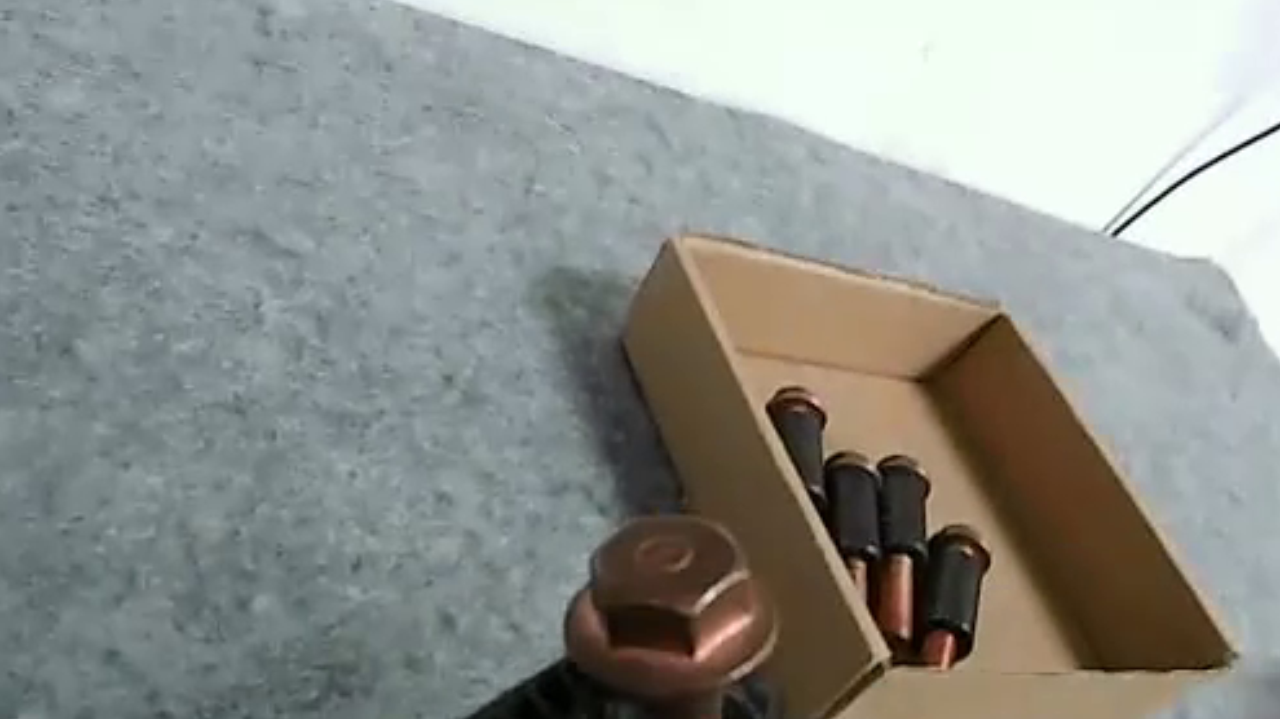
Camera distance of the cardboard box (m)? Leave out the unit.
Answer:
0.393
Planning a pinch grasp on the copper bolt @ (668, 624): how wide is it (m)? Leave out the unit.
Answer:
0.018
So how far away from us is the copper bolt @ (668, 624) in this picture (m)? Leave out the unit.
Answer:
0.111
